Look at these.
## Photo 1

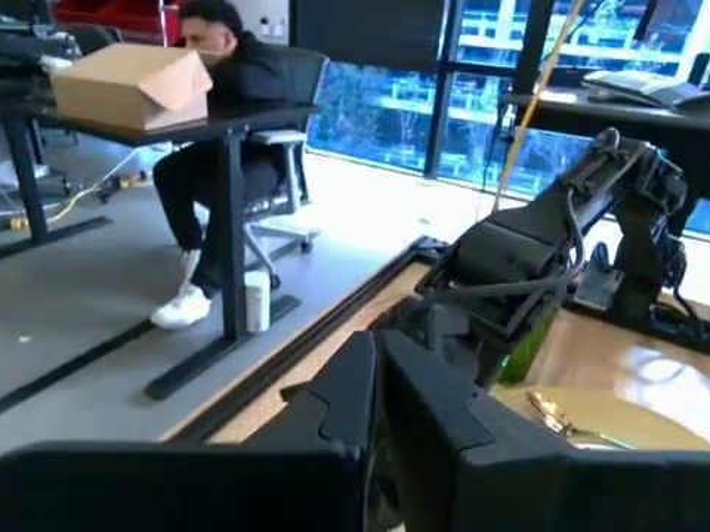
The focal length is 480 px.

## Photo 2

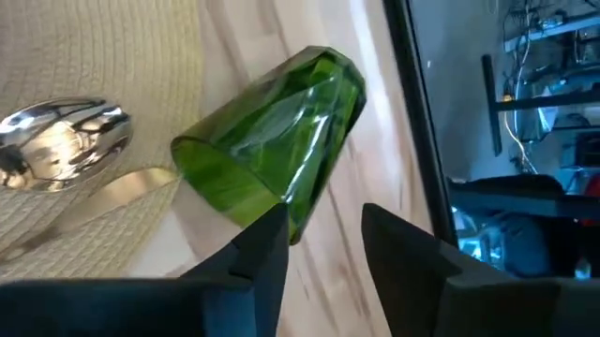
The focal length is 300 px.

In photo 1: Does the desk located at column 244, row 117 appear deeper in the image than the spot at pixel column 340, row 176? no
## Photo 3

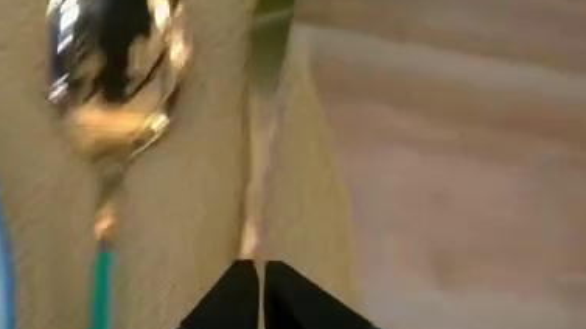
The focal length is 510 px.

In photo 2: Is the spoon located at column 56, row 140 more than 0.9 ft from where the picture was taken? no
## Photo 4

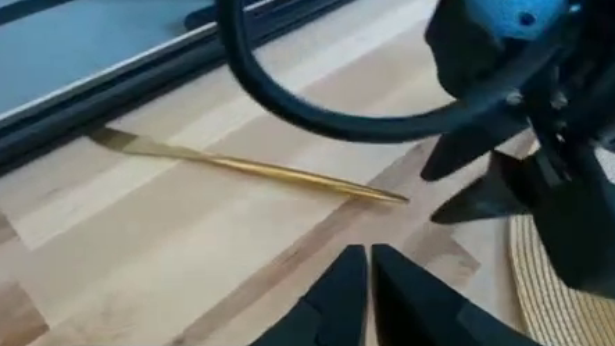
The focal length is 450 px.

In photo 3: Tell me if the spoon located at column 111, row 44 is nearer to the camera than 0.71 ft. yes
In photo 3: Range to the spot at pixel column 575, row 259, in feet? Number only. 0.6
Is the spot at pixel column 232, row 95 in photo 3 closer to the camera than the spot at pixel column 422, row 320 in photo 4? no
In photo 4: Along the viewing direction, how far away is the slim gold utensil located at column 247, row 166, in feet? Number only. 0.9
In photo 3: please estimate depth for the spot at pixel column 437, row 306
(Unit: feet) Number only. 0.6
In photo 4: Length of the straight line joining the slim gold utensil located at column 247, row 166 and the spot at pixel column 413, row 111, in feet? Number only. 0.4
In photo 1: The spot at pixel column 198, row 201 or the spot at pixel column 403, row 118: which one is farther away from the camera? spot at pixel column 403, row 118
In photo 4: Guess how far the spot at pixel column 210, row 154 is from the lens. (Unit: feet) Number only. 1.0
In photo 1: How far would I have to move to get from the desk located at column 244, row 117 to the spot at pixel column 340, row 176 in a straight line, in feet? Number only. 7.4
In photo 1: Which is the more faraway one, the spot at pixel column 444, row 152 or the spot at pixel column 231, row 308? spot at pixel column 444, row 152
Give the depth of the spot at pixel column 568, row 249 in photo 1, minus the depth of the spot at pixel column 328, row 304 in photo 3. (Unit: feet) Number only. 0.8
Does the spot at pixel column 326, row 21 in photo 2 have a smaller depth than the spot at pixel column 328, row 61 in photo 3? no
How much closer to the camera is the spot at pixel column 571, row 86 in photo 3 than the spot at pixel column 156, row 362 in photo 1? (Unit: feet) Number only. 4.7
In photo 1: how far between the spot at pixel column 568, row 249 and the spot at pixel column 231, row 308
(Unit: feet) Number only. 4.7
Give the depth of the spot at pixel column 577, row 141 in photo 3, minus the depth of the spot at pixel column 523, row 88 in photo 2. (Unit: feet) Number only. -7.6
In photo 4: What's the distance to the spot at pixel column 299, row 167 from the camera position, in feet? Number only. 1.0
